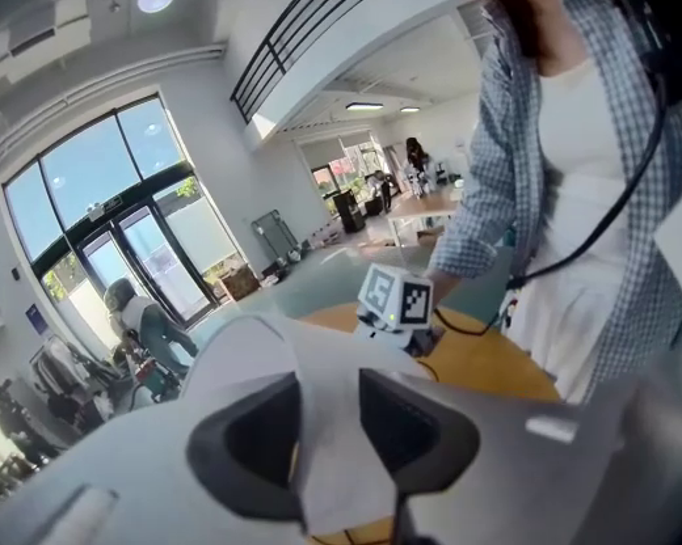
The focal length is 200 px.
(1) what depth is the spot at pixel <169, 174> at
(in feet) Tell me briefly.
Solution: 8.1ft, roughly.
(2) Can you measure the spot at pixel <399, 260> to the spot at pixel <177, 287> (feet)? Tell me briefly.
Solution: They're about 11.8ft apart.
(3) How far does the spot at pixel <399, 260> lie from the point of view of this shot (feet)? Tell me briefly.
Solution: Roughly 7.7ft.
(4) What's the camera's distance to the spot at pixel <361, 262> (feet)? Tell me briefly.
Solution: Close to 8.7ft.
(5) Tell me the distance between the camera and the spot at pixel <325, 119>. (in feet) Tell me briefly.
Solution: 12.6ft or so.
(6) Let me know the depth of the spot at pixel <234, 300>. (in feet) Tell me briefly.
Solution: Depth: 10.4ft.
